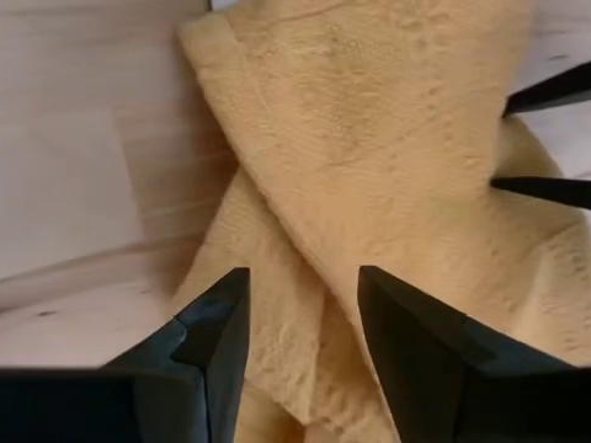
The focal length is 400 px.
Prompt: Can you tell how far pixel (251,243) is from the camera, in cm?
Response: It's 14.1 cm away.

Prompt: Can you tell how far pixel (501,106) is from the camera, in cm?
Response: It's 18.7 cm away.

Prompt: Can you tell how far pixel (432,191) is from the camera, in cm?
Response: It's 18.1 cm away.

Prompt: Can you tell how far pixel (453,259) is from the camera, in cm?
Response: It's 19.1 cm away.

